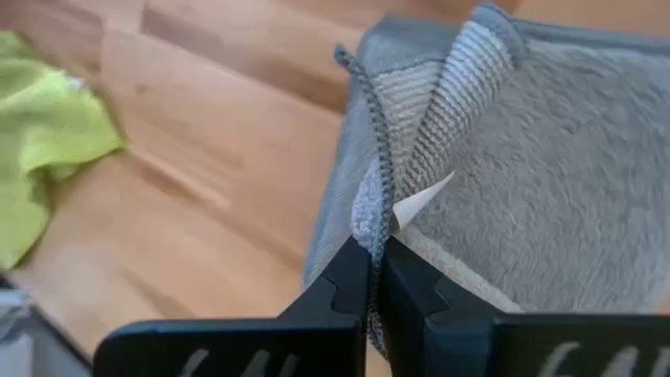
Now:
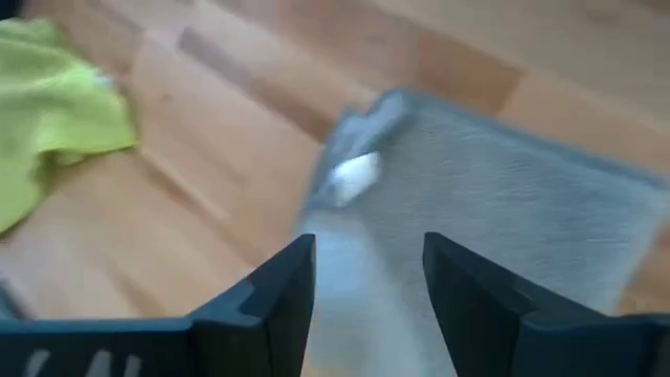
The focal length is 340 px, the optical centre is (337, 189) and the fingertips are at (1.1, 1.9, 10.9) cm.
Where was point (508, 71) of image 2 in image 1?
out of view
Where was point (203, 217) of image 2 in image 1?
[206, 208]
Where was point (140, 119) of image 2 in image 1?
[121, 117]
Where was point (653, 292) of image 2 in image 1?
out of view
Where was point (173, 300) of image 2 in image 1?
[195, 299]
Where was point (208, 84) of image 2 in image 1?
[181, 64]
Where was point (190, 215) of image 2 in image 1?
[192, 208]
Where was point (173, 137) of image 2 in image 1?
[158, 129]
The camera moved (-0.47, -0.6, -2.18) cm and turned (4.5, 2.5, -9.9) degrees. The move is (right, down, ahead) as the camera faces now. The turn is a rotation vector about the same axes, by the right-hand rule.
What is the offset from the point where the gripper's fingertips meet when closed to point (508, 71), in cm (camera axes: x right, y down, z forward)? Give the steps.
In image 1: out of view, so can't triangulate
Depth by eye ≈ 17.5 cm
Right of the camera = (x - centre x) × depth / focal length = (508 - 337) × 17.5 / 340 = 8.8 cm
Down from the camera = (y - centre y) × depth / focal length = (71 - 189) × 17.5 / 340 = -6.1 cm
From the fingertips = (right, down, depth) - fingertips = (8.8, -6.1, 17.5) - (1.1, 1.9, 10.9) = (7.7, -8.0, 6.6) cm
Between the fingers? no
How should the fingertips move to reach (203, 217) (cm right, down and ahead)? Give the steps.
In image 1: (206, 208)
Lens distortion: small
Corrected for the turn = (206, 208) rotated by (-4.5, -2.5, 9.9) degrees = (184, 211)
Parallax in x = 184 - 203 = -19 px
Pixels from centre = 184 - 337 = -153 px
Depth = (focal length × move right - pixels from centre × move ahead) / parallax = (340 × (-0.47) - (-153) × (-2.18)) / (-19) = (-159.8 - 333.54) / (-19) = -493.34 / (-19) = 26.0 cm
Right of the camera = (x - centre x) × depth / focal length = (203 - 337) × 26.0 / 340 = -10.2 cm
Down from the camera = (y - centre y) × depth / focal length = (217 - 189) × 26.0 / 340 = 2.1 cm
From the fingertips = (right, down, depth) - fingertips = (-10.2, 2.1, 26.0) - (1.1, 1.9, 10.9) = (-11.3, 0.2, 15.1) cm
Between the fingers? no
